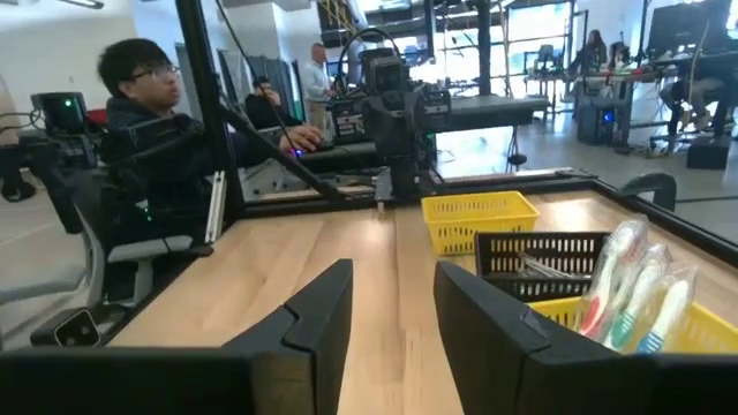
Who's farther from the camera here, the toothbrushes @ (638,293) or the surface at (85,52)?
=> It's the surface at (85,52).
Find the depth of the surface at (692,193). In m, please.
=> It's 2.818 m away.
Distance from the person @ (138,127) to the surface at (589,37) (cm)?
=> Around 459.0 cm, point to point.
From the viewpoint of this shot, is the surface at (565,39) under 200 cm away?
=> No
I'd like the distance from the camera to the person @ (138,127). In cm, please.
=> Somewhere near 78.9 cm.
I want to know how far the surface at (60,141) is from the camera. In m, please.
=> I'd say 0.659 m.
